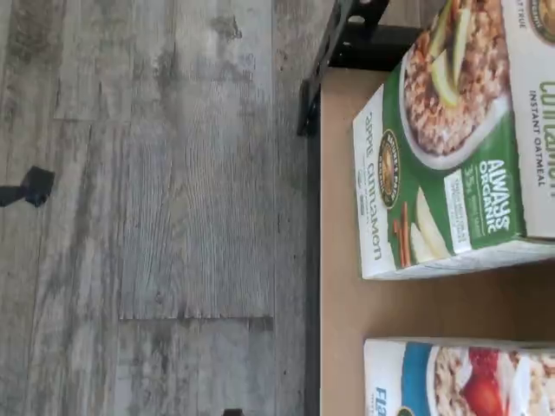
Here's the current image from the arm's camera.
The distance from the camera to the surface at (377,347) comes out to 35.1 centimeters.
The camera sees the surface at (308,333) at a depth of 45.9 centimeters.
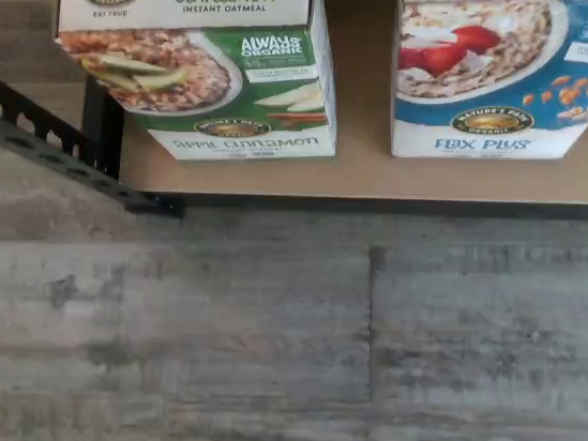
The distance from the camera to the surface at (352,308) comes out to 55.6 centimeters.
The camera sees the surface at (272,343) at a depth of 56.1 centimeters.
